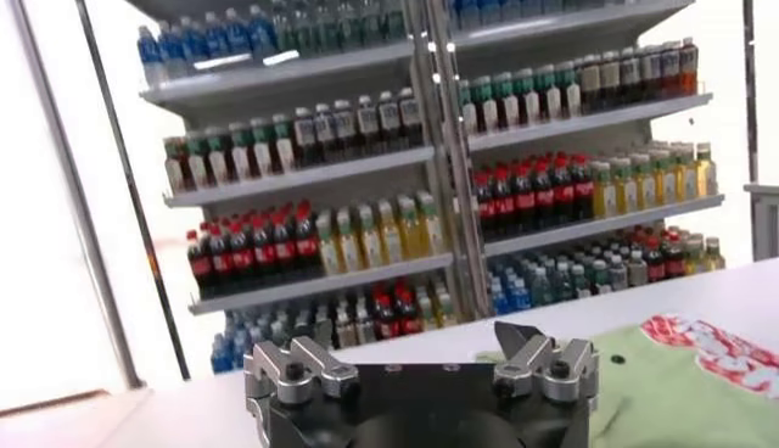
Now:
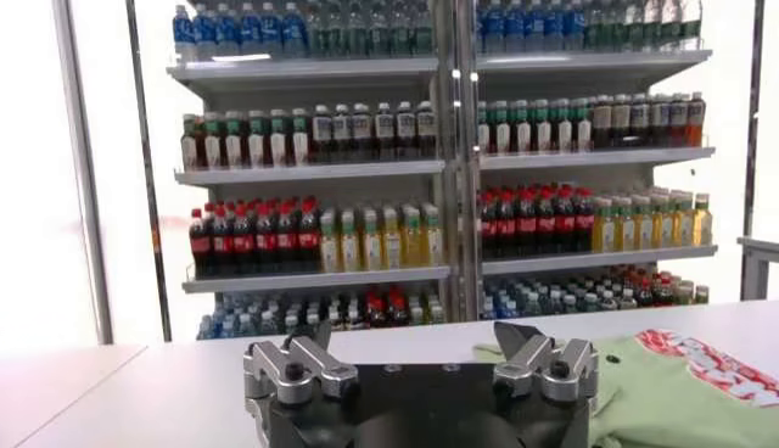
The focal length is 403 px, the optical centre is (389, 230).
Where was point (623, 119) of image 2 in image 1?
[613, 78]
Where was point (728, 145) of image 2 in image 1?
[725, 89]
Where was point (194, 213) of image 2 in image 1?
[189, 235]
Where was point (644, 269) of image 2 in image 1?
[651, 227]
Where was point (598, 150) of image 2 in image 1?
[590, 113]
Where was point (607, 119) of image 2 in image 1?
[597, 80]
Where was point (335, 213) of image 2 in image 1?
[330, 215]
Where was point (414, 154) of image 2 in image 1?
[402, 144]
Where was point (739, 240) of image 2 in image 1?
[746, 187]
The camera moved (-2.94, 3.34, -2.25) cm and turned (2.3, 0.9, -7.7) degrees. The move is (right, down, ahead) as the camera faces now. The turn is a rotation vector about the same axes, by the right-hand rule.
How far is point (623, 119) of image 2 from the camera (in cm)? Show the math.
In image 1: (613, 78)
Lens distortion: small
Corrected for the turn = (613, 78) rotated by (-2.3, -0.9, 7.7) degrees = (619, 127)
Shift in y = 127 - 119 = 8 px, too small to triangulate
Estimated depth ≈ 138.8 cm
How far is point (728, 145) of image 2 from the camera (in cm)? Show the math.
In image 1: (725, 89)
Lens distortion: small
Corrected for the turn = (725, 89) rotated by (-2.3, -0.9, 7.7) degrees = (725, 153)
Shift in y = 153 - 145 = 8 px, too small to triangulate
Estimated depth ≈ 196.7 cm
